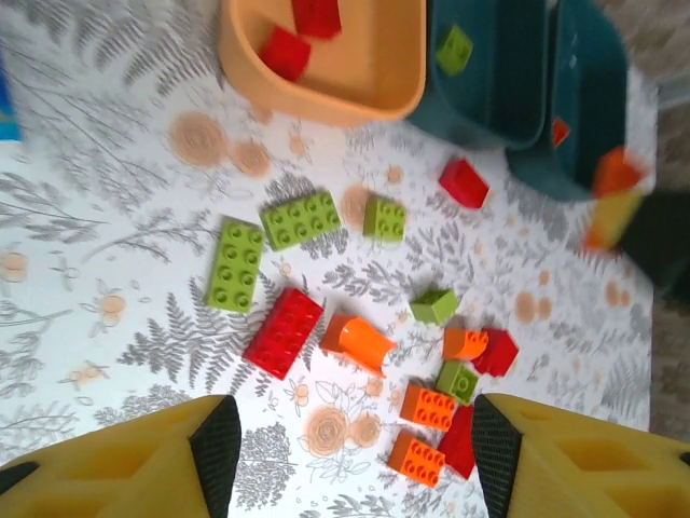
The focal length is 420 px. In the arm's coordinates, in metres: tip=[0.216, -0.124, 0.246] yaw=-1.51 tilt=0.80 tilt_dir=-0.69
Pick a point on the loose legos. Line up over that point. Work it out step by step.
Loose legos: at (283, 331)
Going straight down, the gripper lands at: (158, 342)
Offset right in the image ≈ 0.082 m
Offset up in the image ≈ 0.004 m
Image right, in the arm's axes = (cos(yaw), sin(yaw)) = (cos(-1.51), sin(-1.51)) = (0.061, -0.998)
Image up, in the arm's axes = (-sin(yaw), cos(yaw)) = (0.998, 0.061)
Move = offset right × image right + offset up × image up = 0.082 × (0.061, -0.998) + 0.004 × (0.998, 0.061) = (0.009, -0.082) m
New position = tip + move = (0.216, -0.124) + (0.009, -0.082) = (0.225, -0.206) m
Distance to move = √(0.009² + (-0.082)²) = 0.082 m
Lined up before the move (within 0.02 m)? 0.082 ≥ 0.02, so no
